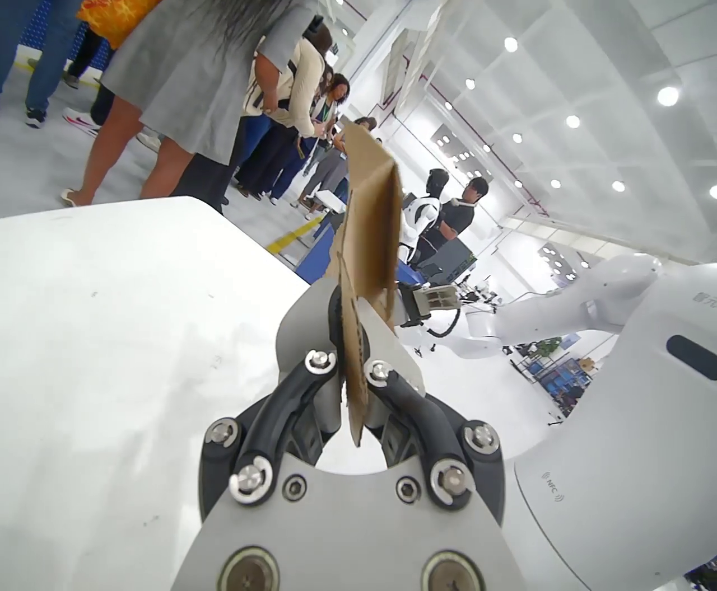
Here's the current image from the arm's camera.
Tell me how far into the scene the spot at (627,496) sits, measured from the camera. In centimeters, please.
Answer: 25.9 centimeters
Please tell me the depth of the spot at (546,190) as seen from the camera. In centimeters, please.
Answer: 575.9 centimeters
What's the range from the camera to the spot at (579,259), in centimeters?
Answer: 575.3 centimeters
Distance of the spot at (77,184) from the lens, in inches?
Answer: 53.3 inches
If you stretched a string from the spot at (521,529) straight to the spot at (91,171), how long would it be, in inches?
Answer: 73.2 inches
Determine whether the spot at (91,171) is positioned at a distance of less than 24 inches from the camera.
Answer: nope
